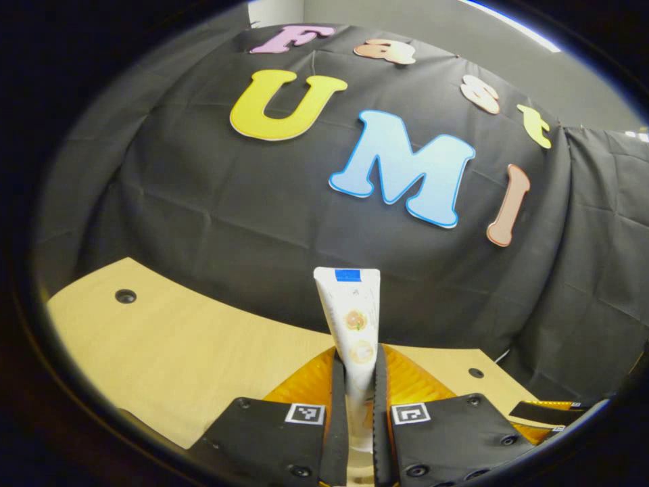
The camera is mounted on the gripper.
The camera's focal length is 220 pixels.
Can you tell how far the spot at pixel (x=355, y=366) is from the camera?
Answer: 9.5 centimeters
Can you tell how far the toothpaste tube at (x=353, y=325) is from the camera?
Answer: 9.6 centimeters
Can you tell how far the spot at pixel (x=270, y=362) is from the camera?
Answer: 35.2 centimeters
